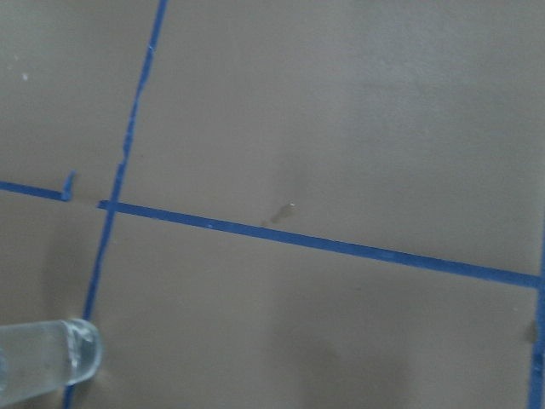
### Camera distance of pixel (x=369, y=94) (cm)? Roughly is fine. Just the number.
37

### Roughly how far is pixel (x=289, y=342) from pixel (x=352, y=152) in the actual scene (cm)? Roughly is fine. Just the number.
18

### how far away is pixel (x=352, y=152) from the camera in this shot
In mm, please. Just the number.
364

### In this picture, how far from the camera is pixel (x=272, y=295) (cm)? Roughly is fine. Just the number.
36

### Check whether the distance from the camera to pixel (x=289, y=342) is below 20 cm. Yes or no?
no

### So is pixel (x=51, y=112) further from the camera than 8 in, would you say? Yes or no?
yes

